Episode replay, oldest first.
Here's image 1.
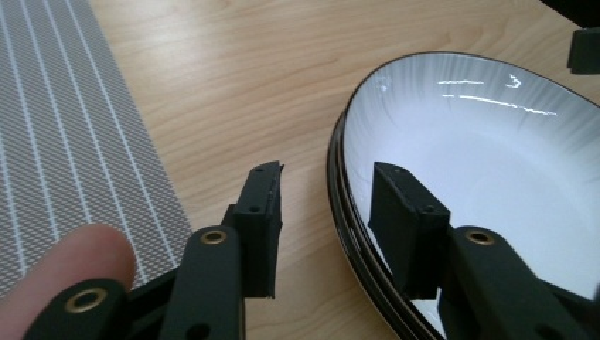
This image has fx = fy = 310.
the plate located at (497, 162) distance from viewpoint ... 188 mm
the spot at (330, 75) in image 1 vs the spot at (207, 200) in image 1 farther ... The spot at (330, 75) in image 1
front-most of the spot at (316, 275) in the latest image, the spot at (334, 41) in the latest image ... The spot at (316, 275) in the latest image
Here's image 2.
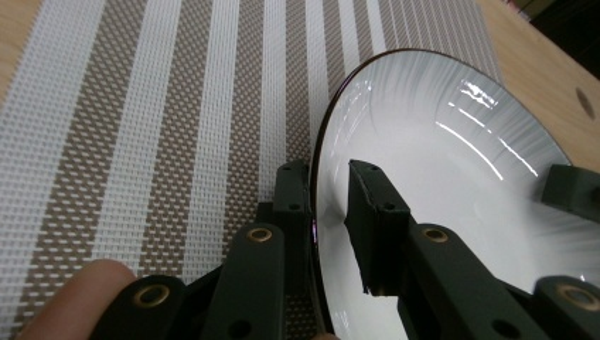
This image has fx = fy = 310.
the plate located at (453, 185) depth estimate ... 166 mm
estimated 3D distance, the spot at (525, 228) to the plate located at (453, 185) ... 56 mm
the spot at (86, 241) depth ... 77 mm
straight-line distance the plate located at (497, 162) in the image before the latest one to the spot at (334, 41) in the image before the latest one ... 150 mm
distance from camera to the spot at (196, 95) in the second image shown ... 105 mm
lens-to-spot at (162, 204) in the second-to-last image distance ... 147 mm
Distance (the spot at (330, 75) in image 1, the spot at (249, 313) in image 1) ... 167 mm
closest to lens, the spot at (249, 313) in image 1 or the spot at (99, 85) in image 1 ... The spot at (249, 313) in image 1
